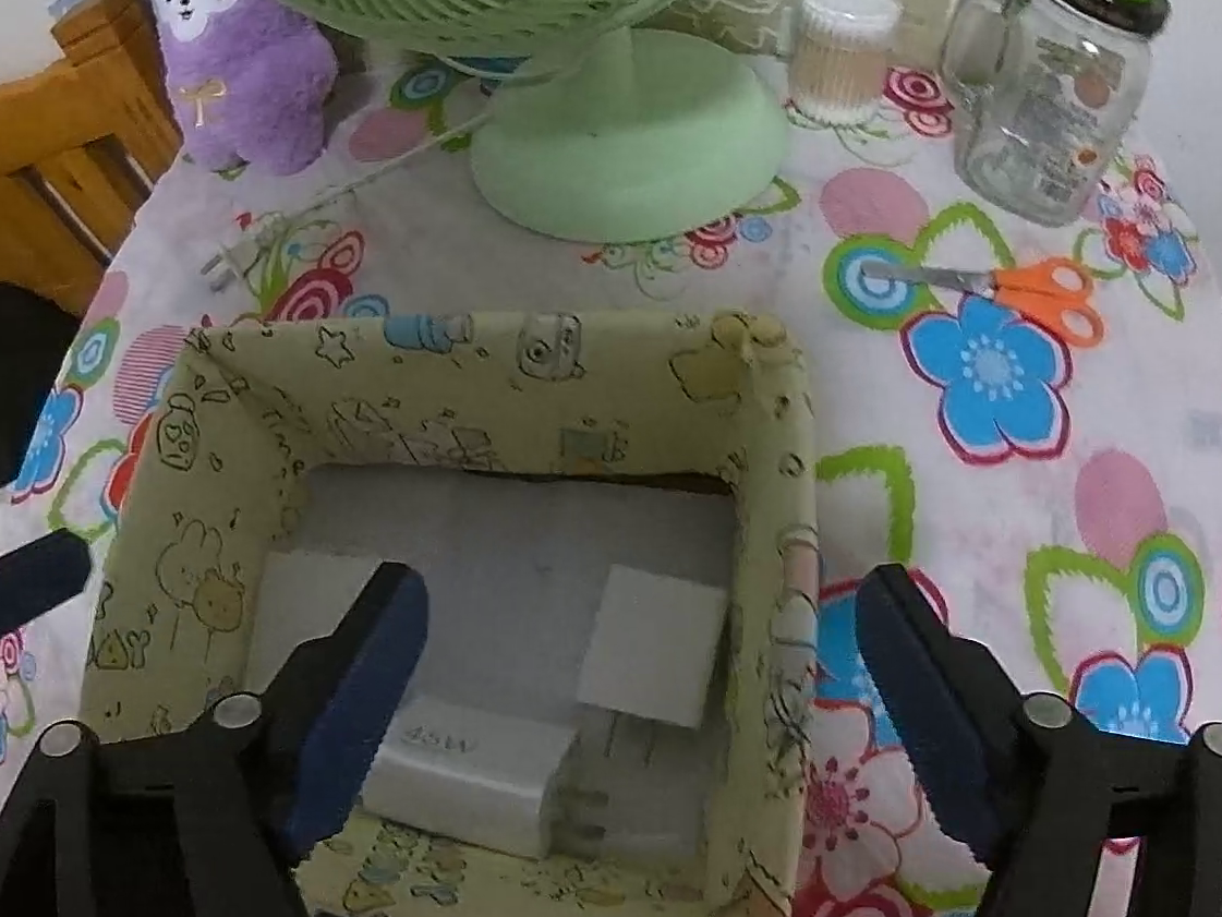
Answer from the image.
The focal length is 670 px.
### Please identify which of the flat white charger at pixel 472,775 and the orange scissors is nearest the camera.
The flat white charger.

### Find the true width of the square white charger at pixel 663,644.
3.9 cm.

### Tell me the distance between the camera and the fabric box.
15.7 cm.

### Between the square white charger at pixel 663,644 and the flowered tablecloth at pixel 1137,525, which is further from where the shot was taken?
The flowered tablecloth.

